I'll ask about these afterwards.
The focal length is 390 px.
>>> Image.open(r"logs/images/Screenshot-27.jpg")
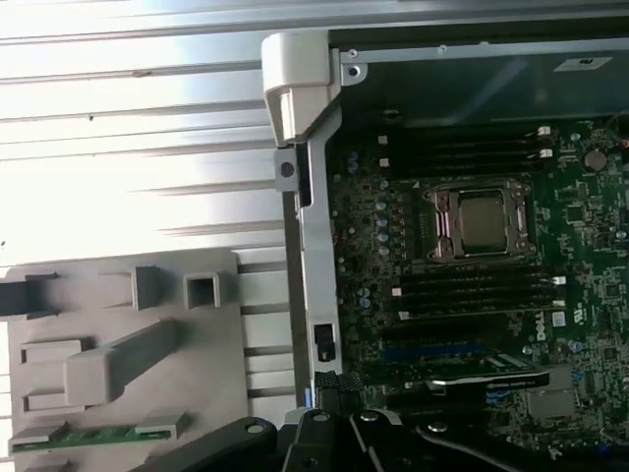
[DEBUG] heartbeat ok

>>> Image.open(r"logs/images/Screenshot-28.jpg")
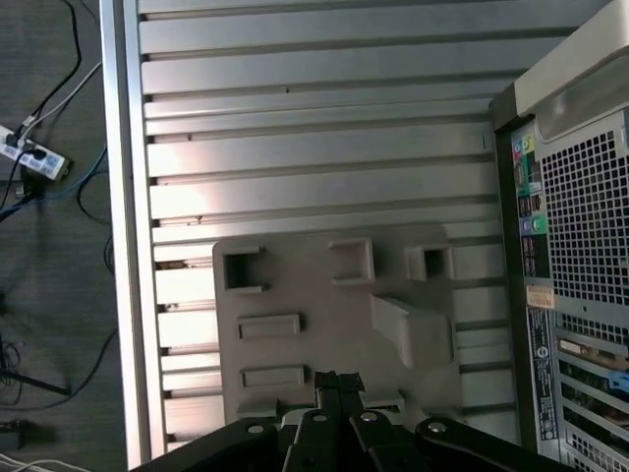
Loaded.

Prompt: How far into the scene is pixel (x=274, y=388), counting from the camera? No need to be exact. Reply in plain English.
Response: Estimated at 341 mm.

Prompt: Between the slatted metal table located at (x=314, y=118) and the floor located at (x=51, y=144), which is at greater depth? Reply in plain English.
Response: The farther one is the floor.

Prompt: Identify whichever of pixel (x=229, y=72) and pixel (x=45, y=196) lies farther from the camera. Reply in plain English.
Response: The more distant is pixel (x=45, y=196).

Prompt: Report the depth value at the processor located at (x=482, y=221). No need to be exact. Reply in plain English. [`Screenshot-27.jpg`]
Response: About 355 mm.

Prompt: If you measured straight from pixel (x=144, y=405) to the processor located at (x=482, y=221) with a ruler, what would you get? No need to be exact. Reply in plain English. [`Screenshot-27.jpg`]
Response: Just about 354 mm.

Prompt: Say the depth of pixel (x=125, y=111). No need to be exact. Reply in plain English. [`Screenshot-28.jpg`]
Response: 365 mm from the camera.

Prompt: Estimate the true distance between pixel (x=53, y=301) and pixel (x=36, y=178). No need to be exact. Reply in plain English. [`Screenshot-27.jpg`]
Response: It comes to 120 mm.

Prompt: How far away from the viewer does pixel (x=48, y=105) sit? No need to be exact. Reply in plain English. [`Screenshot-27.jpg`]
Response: 375 mm, roughly.

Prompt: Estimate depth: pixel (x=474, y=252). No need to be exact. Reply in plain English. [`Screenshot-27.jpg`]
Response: Approximately 355 mm.

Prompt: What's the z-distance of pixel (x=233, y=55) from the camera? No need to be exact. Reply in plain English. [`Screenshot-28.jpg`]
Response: Around 370 mm.

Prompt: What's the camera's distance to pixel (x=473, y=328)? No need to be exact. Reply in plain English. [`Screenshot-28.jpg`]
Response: It's about 367 mm away.

